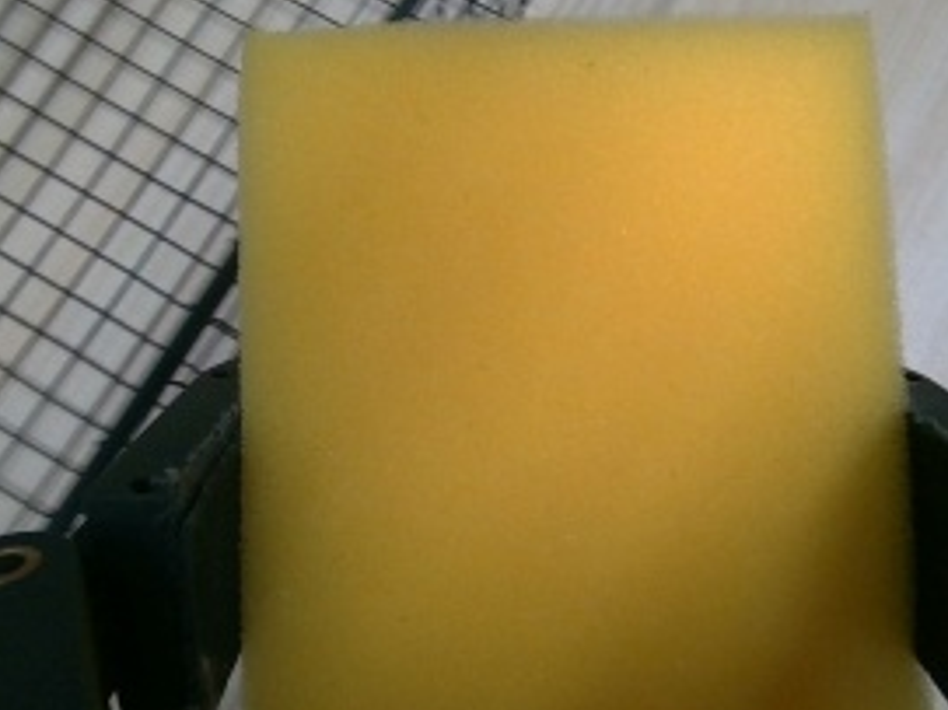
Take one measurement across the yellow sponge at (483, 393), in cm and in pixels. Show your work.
Physical size ≈ 6.7 cm
Edge pixels: (243, 393), (900, 393)
Size in pixels = 900 - 243 = 657 px
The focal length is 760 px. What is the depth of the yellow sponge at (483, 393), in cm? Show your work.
Distance from the camera = focal length · physical size / size in pixels = 760 · 6.7 / 657 = 7.8 cm
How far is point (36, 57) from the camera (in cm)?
21.8
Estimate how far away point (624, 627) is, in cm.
7.4
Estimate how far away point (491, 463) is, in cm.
7.4
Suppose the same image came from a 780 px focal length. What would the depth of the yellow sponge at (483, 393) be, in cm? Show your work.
Distance from the camera = focal length · physical size / size in pixels = 780 · 6.7 / 657 = 8.0 cm
